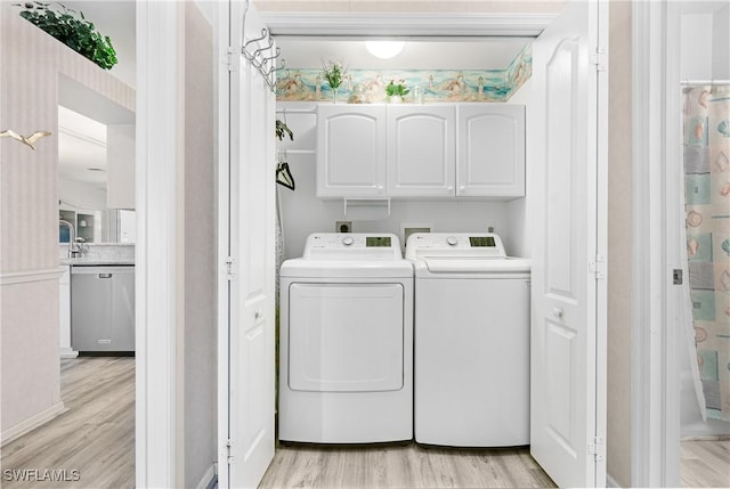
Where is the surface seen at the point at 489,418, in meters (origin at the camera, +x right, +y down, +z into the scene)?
(0.64, 0.89, 2.07)

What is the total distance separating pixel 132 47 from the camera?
9.50ft

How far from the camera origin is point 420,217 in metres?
2.93

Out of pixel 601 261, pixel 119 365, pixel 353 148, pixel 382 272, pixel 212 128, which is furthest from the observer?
pixel 119 365

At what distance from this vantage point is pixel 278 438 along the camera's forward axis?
2137 millimetres

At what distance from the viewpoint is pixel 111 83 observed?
290cm

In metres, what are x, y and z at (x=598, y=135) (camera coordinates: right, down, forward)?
(0.86, -0.40, 1.49)

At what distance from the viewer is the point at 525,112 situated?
2.64 m

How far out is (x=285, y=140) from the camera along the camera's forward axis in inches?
114

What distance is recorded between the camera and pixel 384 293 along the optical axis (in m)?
2.10

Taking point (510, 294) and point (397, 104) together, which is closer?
point (510, 294)

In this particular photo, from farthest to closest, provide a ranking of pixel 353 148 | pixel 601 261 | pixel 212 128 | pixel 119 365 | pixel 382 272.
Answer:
pixel 119 365 → pixel 353 148 → pixel 382 272 → pixel 212 128 → pixel 601 261

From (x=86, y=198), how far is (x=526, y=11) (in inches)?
323

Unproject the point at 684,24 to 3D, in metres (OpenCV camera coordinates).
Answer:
(1.23, -0.84, 1.55)

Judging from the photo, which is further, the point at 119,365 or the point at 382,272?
the point at 119,365

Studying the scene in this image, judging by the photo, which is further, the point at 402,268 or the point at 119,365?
the point at 119,365

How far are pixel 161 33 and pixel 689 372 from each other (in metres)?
2.46

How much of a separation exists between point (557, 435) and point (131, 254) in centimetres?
390

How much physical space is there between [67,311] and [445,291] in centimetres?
360

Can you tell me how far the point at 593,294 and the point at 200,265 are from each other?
1.53 meters

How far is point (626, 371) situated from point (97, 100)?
3.62 metres

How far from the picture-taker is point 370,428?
2.09 metres

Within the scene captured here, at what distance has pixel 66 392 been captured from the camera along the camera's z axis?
281 cm
